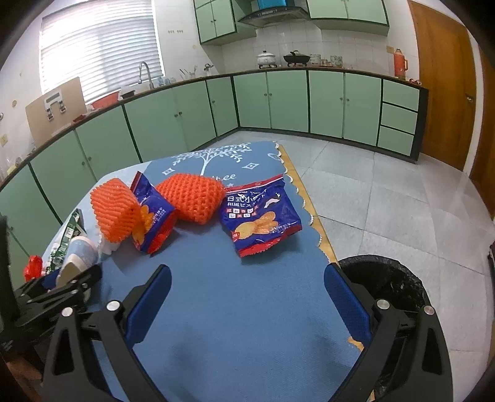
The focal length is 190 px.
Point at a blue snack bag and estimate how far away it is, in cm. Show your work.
Pixel: (258, 212)
Endpoints: (227, 227), (290, 202)
Apparent size = sqrt((290 - 227)^2 + (227 - 202)^2) = 68 px
Physical size: about 8.0 cm
Depth = focal length * physical size / apparent size = 190 * 8.0 / 68 = 22.4 cm
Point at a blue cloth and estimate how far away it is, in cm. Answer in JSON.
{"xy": [251, 328], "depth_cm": 13.7}
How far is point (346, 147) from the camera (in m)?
1.618
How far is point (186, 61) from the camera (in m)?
1.812
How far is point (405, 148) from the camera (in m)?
1.270
